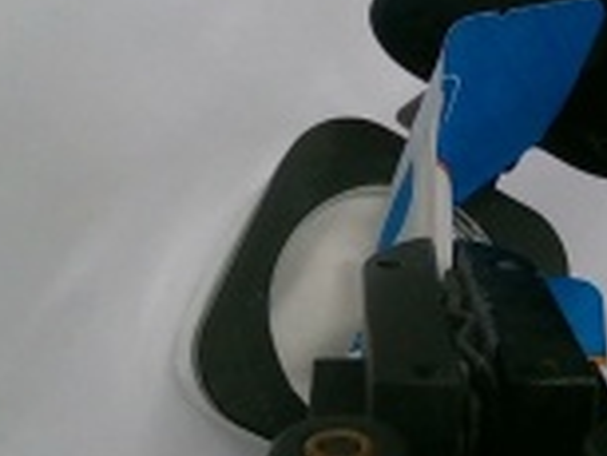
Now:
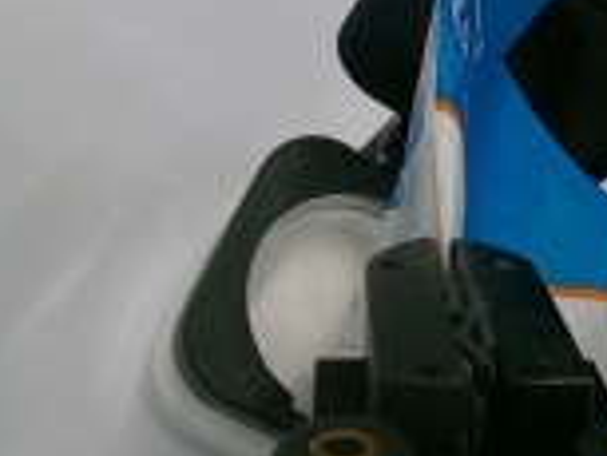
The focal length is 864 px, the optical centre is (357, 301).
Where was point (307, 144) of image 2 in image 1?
[341, 127]
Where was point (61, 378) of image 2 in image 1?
[86, 358]
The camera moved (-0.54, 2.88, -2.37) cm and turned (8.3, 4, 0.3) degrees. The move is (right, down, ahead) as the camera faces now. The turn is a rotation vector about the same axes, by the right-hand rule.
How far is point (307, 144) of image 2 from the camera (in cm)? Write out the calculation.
Same point in image 1: (341, 127)
Lens distortion: small
With the camera's turn undone = (341, 127) rotated by (-8.3, -4, -0.3) degrees = (281, 254)
Disparity in y = 254 - 144 = 110 px
Pixels from centre = 254 - 301 = -47 px
Depth = (focal length · move down - pixels from centre · move ahead) / disparity = (864 · 2.88 - (-47) · (-2.37)) / 110 = (2488.32 - 111.39) / 110 = 2376.93 / 110 = 21.6 cm
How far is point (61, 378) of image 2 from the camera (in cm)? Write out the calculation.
Same point in image 1: (86, 358)
Lens distortion: small
With the camera's turn undone = (86, 358) rotated by (-8.3, -4, -0.3) degrees = (12, 491)
Disparity in y = 491 - 378 = 113 px
Pixels from centre = 491 - 301 = 190 px
Depth = (focal length · move down - pixels from centre · move ahead) / disparity = (864 · 2.88 - 190 · (-2.37)) / 113 = (2488.32 - (-450.3)) / 113 = 2938.62 / 113 = 26.0 cm
